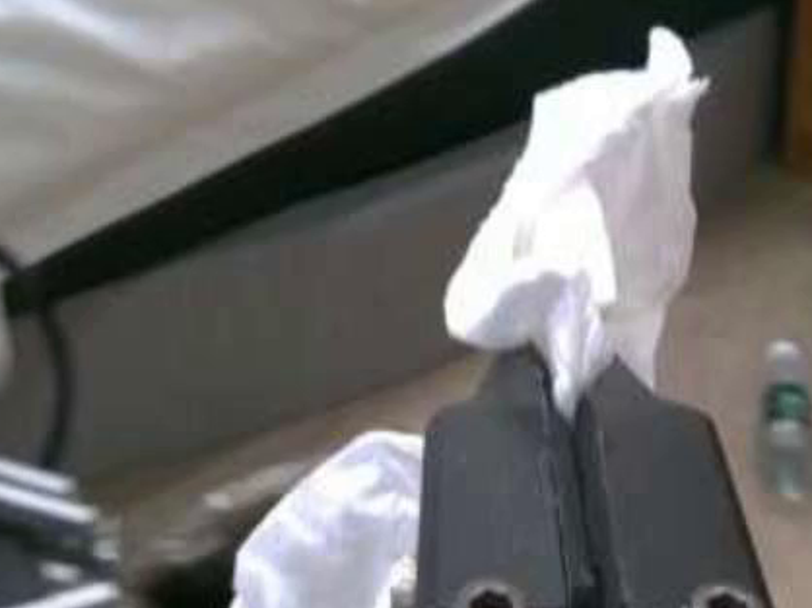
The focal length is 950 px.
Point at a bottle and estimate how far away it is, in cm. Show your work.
Position in the image: (787, 410)
Edge pixels: (786, 340), (786, 498)
Apparent size = 498 − 340 = 158 px
Actual size ≈ 15.9 cm
Distance = focal length × actual size ÷ apparent size = 950 × 15.9 ÷ 158 = 95.6 cm
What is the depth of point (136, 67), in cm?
77.7
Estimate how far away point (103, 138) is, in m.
0.80
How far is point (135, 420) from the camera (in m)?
0.96
